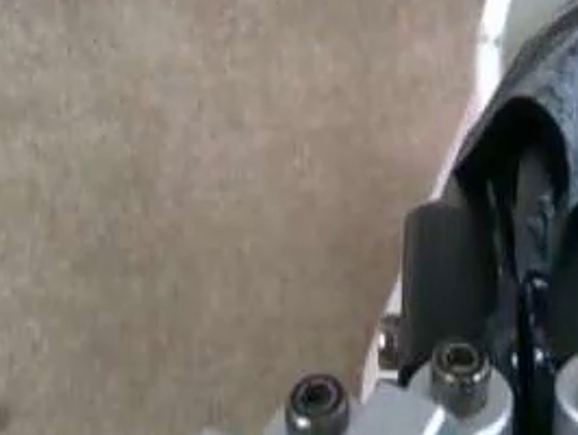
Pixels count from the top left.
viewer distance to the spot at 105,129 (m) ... 0.540
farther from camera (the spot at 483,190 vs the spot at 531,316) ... spot at 483,190
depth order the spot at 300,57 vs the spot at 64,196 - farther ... spot at 300,57
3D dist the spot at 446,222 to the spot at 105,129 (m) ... 0.451
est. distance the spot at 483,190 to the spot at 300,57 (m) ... 0.502
